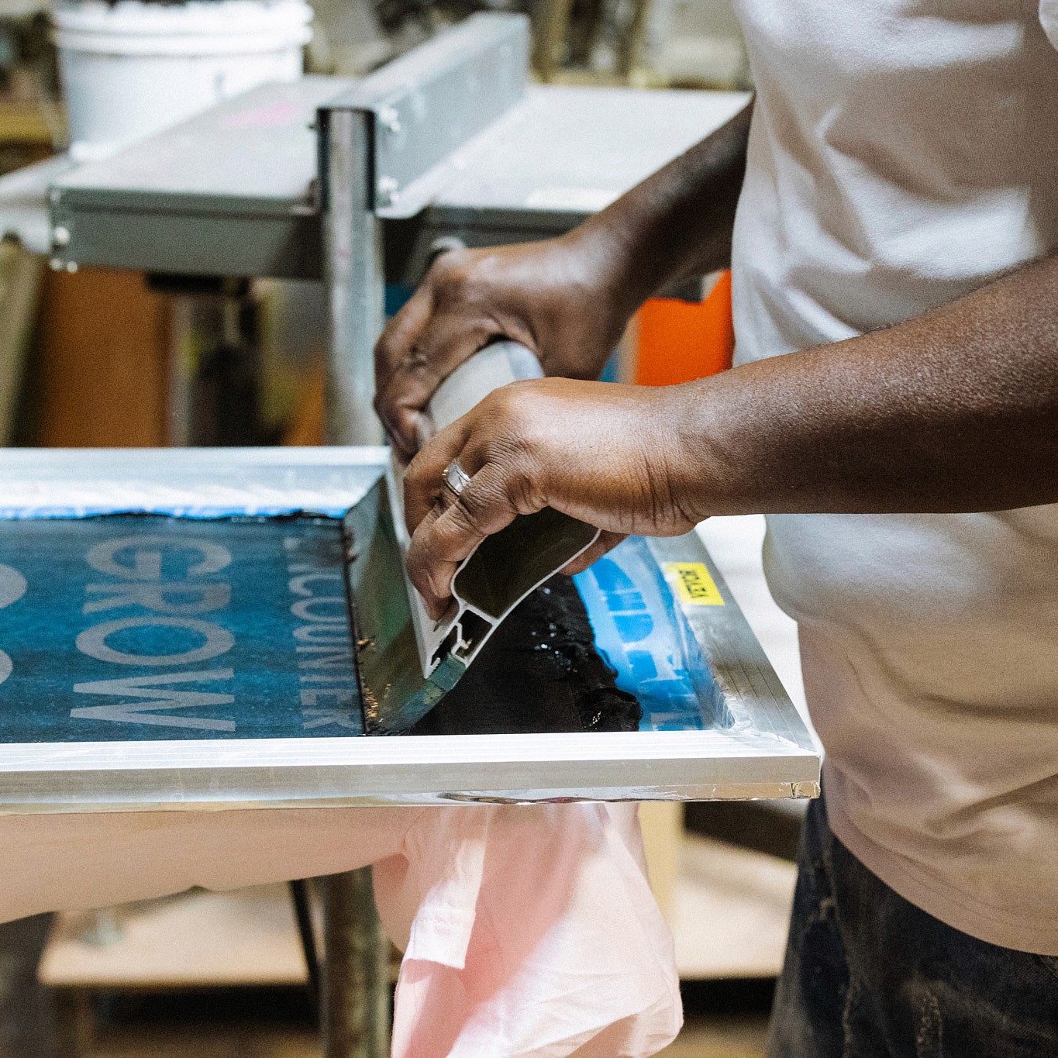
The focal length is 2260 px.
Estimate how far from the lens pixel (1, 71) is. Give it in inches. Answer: Close to 115in.
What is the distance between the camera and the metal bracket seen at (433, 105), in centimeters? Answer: Close to 157cm.
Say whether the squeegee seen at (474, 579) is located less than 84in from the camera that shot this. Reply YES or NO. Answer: YES
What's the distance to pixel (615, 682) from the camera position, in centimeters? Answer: Close to 110cm.
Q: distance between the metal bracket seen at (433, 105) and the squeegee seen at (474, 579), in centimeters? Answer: Roughly 61cm.
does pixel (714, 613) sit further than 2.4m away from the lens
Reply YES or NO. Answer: NO
